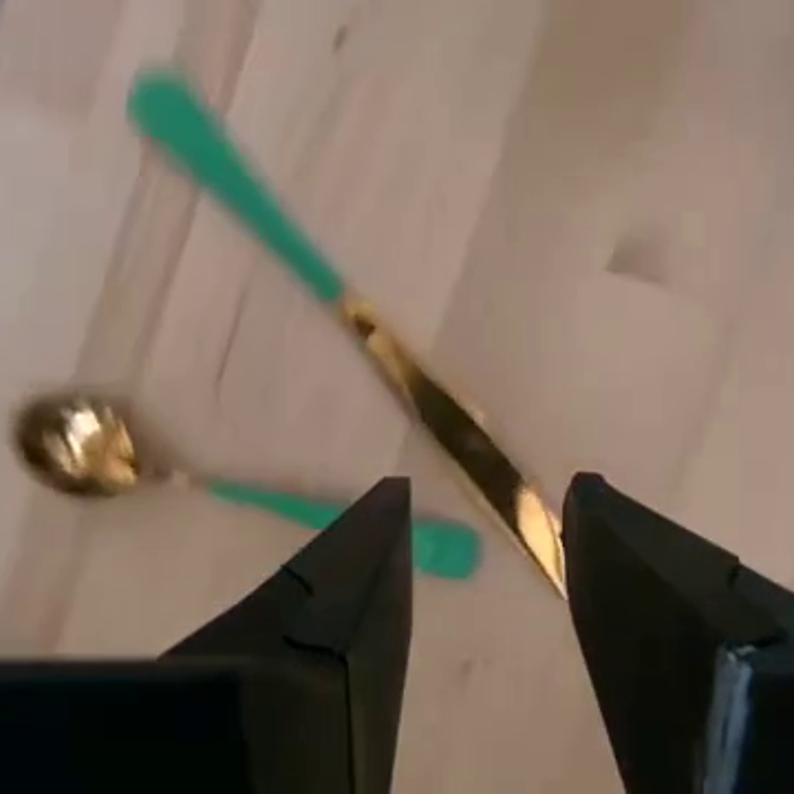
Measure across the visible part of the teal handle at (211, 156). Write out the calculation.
Real size ≈ 10.3 cm
Endpoints: (136, 81), (342, 287)
Size in pixels = √((342 - 136)² + (287 - 81)²) = 291 px
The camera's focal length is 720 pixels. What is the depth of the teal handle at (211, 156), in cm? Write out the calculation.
Distance from the camera = focal length · real size / size in pixels = 720 · 10.3 / 291 = 25.5 cm
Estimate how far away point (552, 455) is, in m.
0.245
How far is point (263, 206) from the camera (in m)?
0.247
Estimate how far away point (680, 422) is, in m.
0.242
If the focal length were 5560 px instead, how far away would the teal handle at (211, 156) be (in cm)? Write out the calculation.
Distance from the camera = focal length · real size / size in pixels = 5560 · 10.3 / 291 = 196.8 cm
